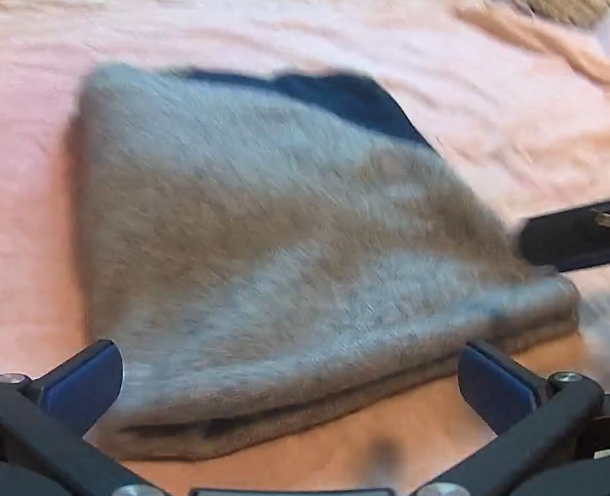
(1) camera to the folded grey garment at (x=292, y=245) distance pls
Use millimeters. Roughly is fine.
Solution: 215 mm from the camera.
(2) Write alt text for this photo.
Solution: A folded, fuzzy grey-brown cloth lies on a pale pink sheet in front of a robot gripper.
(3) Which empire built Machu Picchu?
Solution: The Inca Empire
(4) How far does the surface at (x=229, y=247) lie from the point of view of this shot? Use millimeters. Roughly is fine.
Solution: Somewhere near 207 mm.
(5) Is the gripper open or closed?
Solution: Open
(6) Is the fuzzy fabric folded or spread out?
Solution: The fuzzy fabric is folded over on itself.
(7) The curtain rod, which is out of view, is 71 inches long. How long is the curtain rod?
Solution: The curtain rod is 71 inches long.
